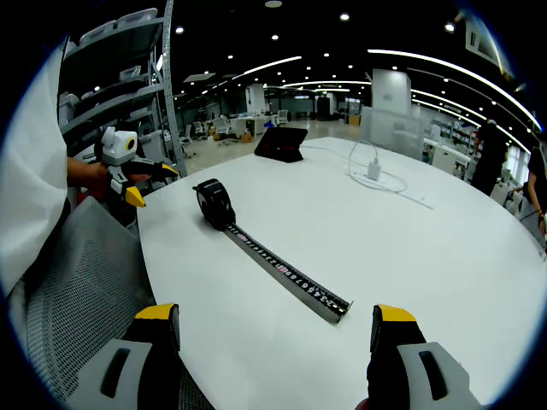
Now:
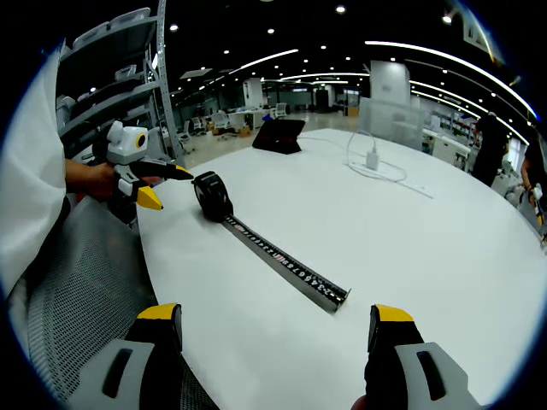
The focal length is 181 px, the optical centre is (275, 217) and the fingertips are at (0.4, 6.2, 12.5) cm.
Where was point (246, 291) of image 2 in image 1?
[248, 300]
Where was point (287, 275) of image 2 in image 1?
[289, 285]
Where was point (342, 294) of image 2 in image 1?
[344, 305]
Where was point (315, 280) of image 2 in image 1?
[318, 292]
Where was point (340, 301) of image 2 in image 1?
[343, 313]
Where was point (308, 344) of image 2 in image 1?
[310, 353]
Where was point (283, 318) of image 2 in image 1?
[283, 326]
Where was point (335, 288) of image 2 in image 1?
[337, 299]
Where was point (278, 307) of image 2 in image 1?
[280, 317]
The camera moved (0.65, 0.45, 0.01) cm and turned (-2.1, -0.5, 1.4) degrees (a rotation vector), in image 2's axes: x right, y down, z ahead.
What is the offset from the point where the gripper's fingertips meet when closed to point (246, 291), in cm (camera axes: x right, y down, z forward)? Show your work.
Same point in image 1: (248, 300)
Lens distortion: small
Corrected for the turn = (248, 300) rotated by (2.1, 0.5, -1.4) degrees = (252, 293)
Shift in x = 252 - 246 = 6 px, too small to triangulate
Estimated depth ≈ 20.2 cm
Right of the camera ≈ -3.5 cm
Down from the camera ≈ 8.9 cm
From the fingertips = (right, down, depth) - fingertips = (-3.5, 8.9, 20.2) - (0.4, 6.2, 12.5) = (-3.9, 2.7, 7.7) cm
Between the fingers? no
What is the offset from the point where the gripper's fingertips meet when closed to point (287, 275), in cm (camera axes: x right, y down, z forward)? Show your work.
Same point in image 1: (289, 285)
Lens distortion: small
Corrected for the turn = (289, 285) rotated by (2.1, 0.5, -1.4) degrees = (292, 277)
Shift in x = 292 - 287 = 5 px, too small to triangulate
Estimated depth ≈ 21.4 cm
Right of the camera ≈ 1.4 cm
Down from the camera ≈ 7.1 cm
From the fingertips = (right, down, depth) - fingertips = (1.4, 7.1, 21.4) - (0.4, 6.2, 12.5) = (1.0, 0.9, 8.9) cm
Between the fingers? no
